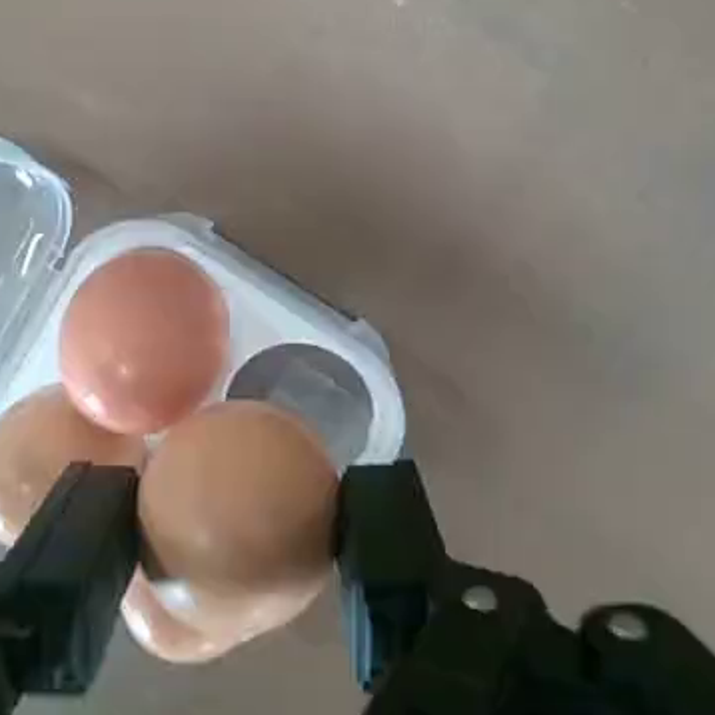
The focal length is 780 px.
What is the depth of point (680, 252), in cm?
22.2
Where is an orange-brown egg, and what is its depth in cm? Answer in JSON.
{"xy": [238, 486], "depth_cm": 12.3}
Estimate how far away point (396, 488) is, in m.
0.13
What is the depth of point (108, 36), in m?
0.23
